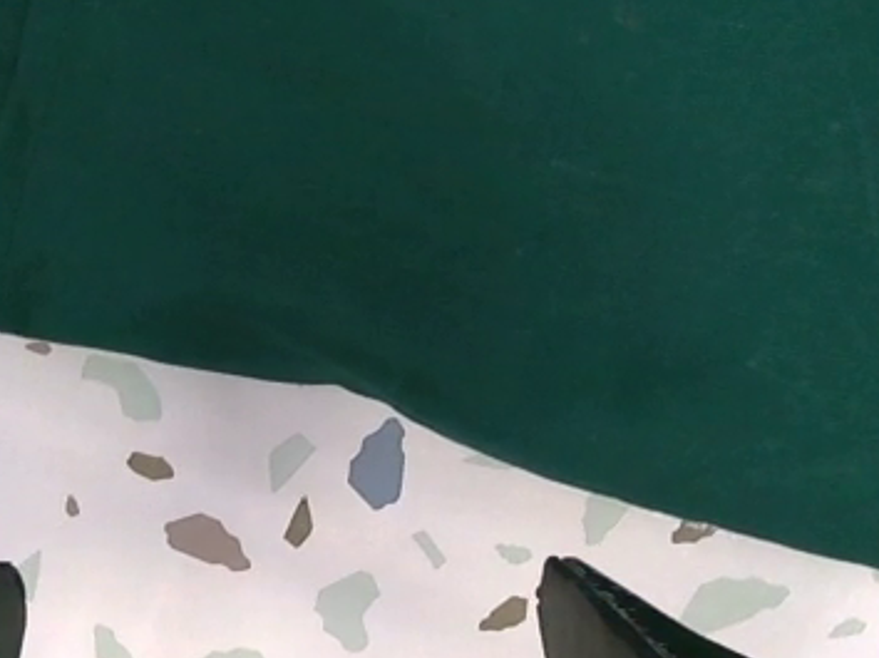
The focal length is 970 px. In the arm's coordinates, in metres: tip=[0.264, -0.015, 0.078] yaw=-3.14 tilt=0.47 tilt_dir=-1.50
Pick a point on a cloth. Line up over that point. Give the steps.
Cloth: at (659, 150)
Spot straight below the gripper: (305, 412)
Gap right in the picture ≈ 0.069 m
Gap up in the picture ≈ 0.057 m
Picture right, in the arm's axes = (cos(yaw), sin(yaw)) = (cos(-3.14), sin(-3.14)) = (-1.000, -0.002)
Picture up, in the arm's axes = (-sin(yaw), cos(yaw)) = (0.002, -1.000)
Move = gap right × picture right + gap up × picture up = 0.069 × (-1.000, -0.002) + 0.057 × (0.002, -1.000) = (-0.069, -0.057) m
Target = tip + move = (0.264, -0.015) + (-0.069, -0.057) = (0.195, -0.072) m
Length of the move = √((-0.069)² + (-0.057)²) = 0.089 m
Lined up to begin with (within 0.02 m)? 0.089 ≥ 0.02, so no
